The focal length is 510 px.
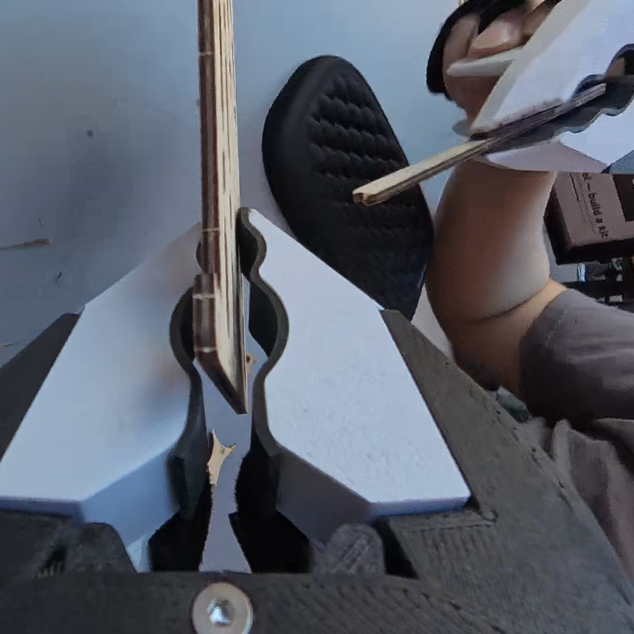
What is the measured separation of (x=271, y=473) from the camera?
0.078 metres

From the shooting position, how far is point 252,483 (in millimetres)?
248

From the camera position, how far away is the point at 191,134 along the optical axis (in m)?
0.224

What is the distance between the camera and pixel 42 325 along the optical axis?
6.58 inches

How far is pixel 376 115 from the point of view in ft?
1.094

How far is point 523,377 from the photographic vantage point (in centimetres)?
47.9

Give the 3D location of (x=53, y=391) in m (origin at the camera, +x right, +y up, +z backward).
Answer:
(-0.042, -0.011, -0.076)

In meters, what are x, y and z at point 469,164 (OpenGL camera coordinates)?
(0.113, 0.122, -0.403)

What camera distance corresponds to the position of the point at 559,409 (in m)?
0.462

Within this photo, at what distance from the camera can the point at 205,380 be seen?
22.9cm

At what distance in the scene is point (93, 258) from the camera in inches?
7.22

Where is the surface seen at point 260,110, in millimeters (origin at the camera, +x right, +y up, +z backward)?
(-33, 115, -266)
